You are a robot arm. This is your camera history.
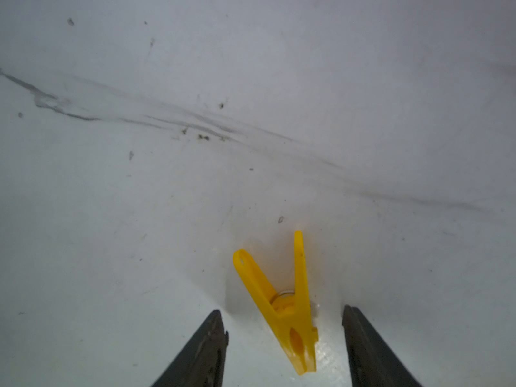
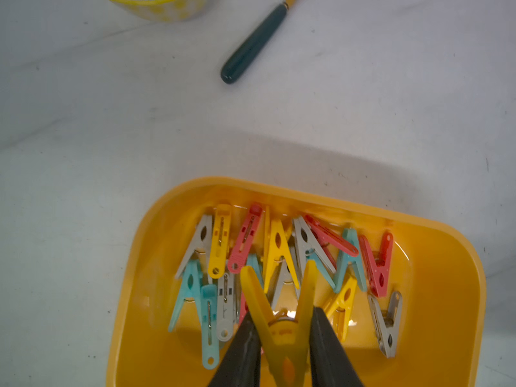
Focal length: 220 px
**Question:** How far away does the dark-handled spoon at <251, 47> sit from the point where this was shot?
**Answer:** about 0.192 meters

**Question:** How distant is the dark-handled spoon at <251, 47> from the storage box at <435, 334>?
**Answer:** about 0.271 meters

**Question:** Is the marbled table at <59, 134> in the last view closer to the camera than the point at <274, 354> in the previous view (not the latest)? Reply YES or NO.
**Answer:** NO

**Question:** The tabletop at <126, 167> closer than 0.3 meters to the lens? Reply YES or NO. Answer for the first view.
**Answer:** YES

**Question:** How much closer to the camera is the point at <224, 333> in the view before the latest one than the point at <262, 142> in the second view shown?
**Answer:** 0.106 meters

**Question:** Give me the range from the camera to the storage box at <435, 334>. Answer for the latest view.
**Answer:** about 0.161 meters

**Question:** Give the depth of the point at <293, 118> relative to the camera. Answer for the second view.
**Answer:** about 0.202 meters

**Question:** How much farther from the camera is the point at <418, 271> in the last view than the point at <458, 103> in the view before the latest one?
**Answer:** 0.117 meters

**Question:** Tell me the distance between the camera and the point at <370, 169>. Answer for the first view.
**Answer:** about 0.082 meters

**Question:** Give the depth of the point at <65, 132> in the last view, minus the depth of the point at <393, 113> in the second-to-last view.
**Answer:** 0.116 meters

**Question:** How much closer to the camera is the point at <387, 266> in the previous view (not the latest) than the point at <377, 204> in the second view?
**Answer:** 0.118 meters

